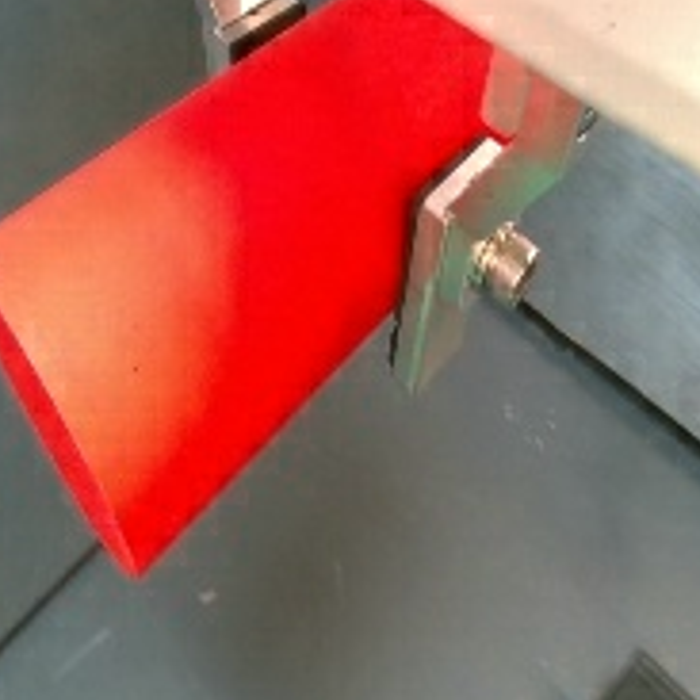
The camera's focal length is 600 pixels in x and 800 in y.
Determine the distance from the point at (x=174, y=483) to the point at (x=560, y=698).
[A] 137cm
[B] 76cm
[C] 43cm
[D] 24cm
[D] 24cm
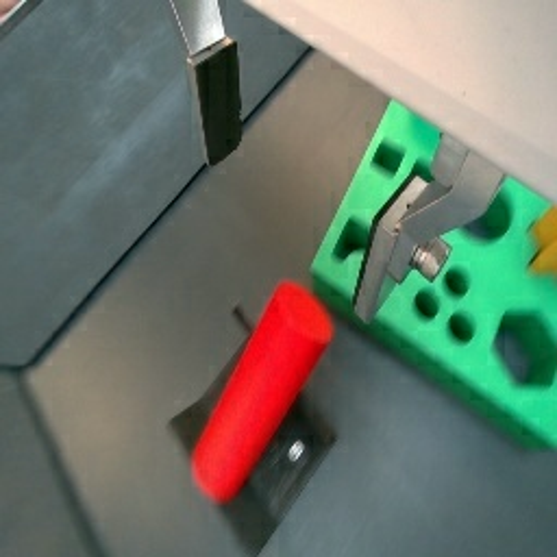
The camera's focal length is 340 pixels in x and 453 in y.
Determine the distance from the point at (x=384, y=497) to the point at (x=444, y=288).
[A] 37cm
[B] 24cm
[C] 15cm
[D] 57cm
[C] 15cm
